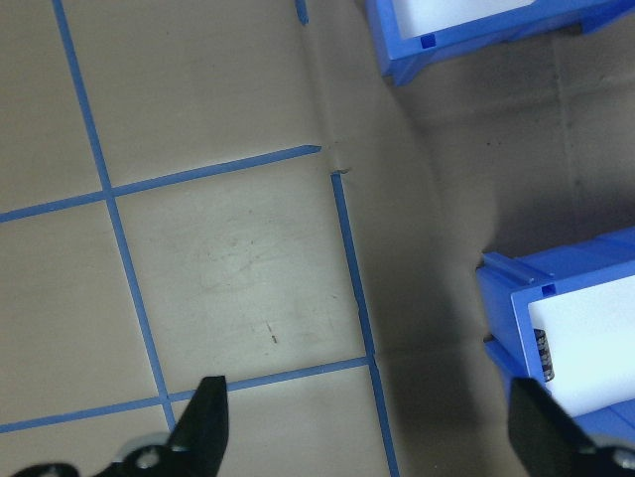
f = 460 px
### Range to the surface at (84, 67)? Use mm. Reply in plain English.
The distance between the lens and the surface at (84, 67) is 473 mm.

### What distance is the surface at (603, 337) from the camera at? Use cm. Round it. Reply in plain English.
The surface at (603, 337) appears at a camera distance of 46 cm.

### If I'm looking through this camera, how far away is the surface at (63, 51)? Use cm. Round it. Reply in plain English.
In camera coordinates, the surface at (63, 51) has a depth of 47 cm.

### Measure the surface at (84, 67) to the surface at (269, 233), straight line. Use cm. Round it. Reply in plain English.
The surface at (269, 233) lies at a distance from the surface at (84, 67) of about 26 cm.

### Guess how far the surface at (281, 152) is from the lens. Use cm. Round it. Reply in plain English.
From the viewpoint of this photo, the surface at (281, 152) is 48 cm away.

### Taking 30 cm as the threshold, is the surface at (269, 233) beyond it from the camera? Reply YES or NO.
YES.

